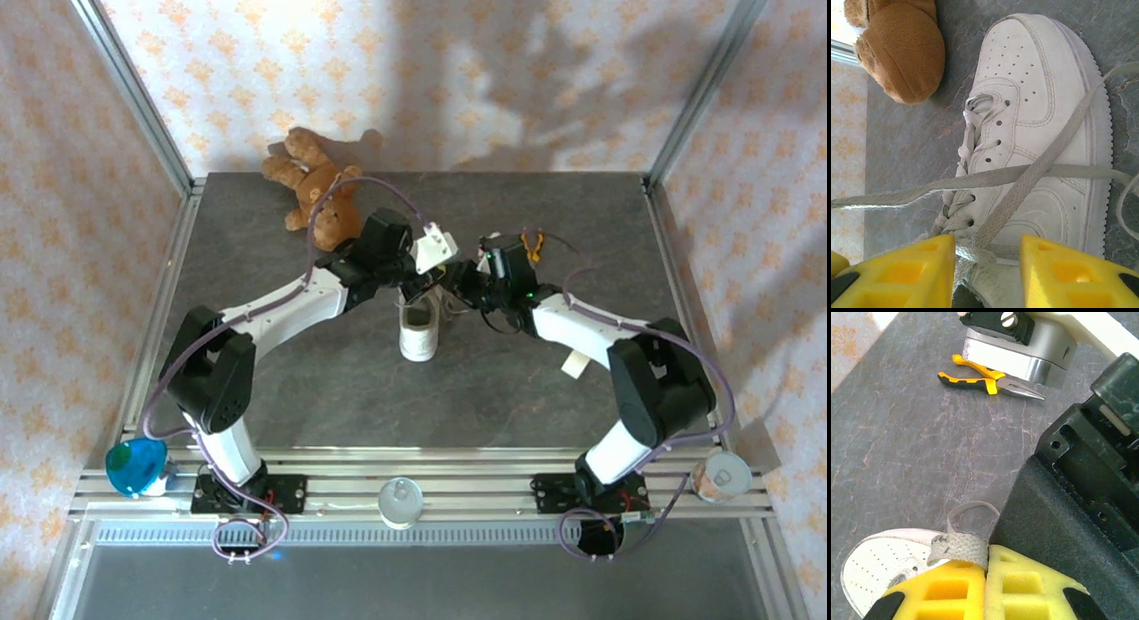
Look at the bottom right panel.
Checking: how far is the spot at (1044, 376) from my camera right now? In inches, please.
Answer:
About 3.6 inches from the camera.
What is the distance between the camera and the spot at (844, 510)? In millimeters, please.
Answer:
Somewhere near 314 millimeters.
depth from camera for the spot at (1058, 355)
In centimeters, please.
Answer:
Around 9.0 centimeters.
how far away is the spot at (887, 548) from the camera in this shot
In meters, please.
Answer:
Maybe 0.220 meters.
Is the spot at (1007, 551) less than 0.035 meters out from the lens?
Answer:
no
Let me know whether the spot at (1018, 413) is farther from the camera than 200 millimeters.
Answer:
yes
